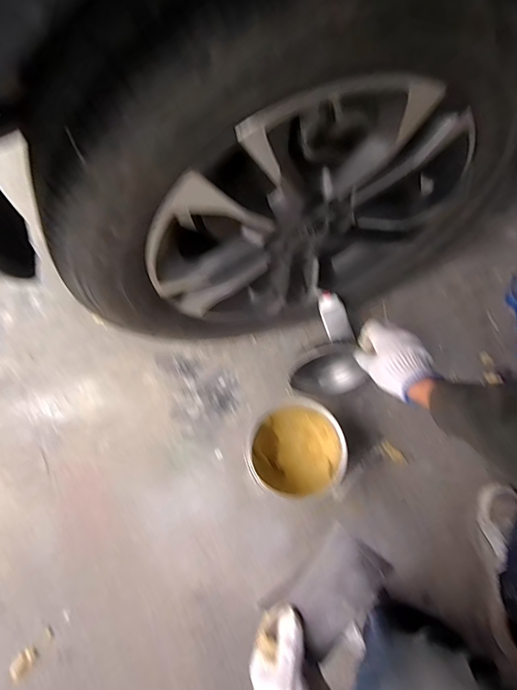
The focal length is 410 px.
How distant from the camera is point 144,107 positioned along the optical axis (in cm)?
29.4

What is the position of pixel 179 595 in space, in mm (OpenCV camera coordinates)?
(-138, 436, 709)

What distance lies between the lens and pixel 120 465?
0.788m

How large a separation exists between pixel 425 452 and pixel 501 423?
36.7cm

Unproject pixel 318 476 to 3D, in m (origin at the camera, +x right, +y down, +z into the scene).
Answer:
(0.109, 0.239, 0.742)

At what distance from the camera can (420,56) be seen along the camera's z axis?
0.333 meters

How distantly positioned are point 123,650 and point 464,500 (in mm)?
638

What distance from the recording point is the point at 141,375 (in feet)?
2.732

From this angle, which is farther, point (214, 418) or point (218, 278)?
point (214, 418)

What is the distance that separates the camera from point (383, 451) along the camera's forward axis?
2.476ft

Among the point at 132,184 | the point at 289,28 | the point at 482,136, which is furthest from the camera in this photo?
the point at 482,136

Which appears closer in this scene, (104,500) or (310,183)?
(310,183)

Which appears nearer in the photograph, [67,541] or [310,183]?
[310,183]

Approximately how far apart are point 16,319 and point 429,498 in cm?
90.3

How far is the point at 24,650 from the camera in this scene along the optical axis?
27.07 inches

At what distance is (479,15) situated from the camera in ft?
1.006

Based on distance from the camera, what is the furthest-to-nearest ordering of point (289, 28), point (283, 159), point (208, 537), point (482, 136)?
point (208, 537), point (482, 136), point (283, 159), point (289, 28)

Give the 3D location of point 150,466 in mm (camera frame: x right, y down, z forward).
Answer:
(-208, 234, 787)

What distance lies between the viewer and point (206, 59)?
276 millimetres

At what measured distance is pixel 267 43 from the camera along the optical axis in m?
0.277

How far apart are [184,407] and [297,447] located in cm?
23.5

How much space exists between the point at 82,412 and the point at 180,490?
0.255 meters

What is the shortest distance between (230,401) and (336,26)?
629 mm
